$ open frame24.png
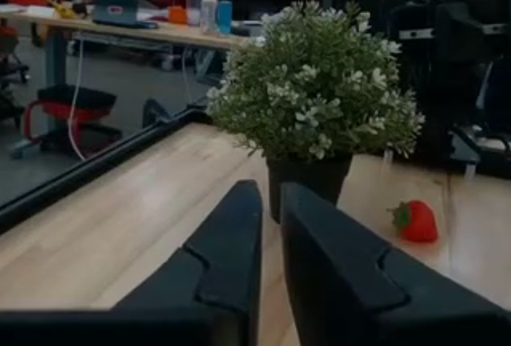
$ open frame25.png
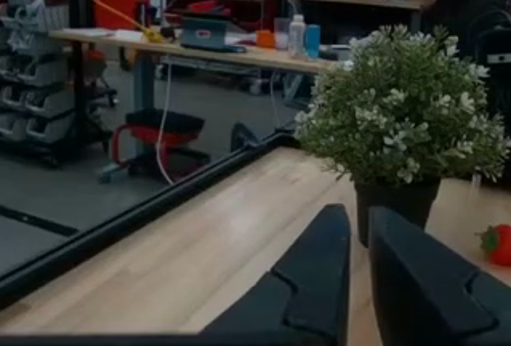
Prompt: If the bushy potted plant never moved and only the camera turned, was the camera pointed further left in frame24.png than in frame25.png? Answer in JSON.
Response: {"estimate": "no"}

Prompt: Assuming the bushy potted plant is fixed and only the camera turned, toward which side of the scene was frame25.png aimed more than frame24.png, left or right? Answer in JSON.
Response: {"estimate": "left"}

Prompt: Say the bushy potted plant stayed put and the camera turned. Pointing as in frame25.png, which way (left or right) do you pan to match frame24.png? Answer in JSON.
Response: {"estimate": "right"}

